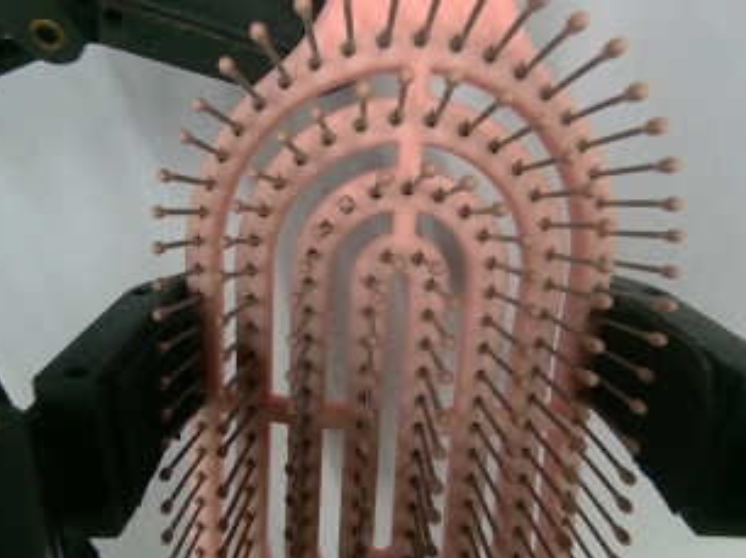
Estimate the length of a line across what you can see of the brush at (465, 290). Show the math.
True size ~ 6.4 cm
Endpoints: (198, 292), (620, 290)
Size in the image = sqrt((620 - 198)**2 + (292 - 290)**2) = 422 px
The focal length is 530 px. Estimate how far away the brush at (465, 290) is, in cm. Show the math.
Depth = focal length * true size / size in the image = 530 * 6.4 / 422 = 8.0 cm
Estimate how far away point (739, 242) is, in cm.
12.3
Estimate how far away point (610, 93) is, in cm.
11.8
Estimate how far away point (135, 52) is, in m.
0.083
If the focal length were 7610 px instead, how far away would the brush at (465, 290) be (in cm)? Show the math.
Depth = focal length * true size / size in the image = 7610 * 6.4 / 422 = 115.4 cm
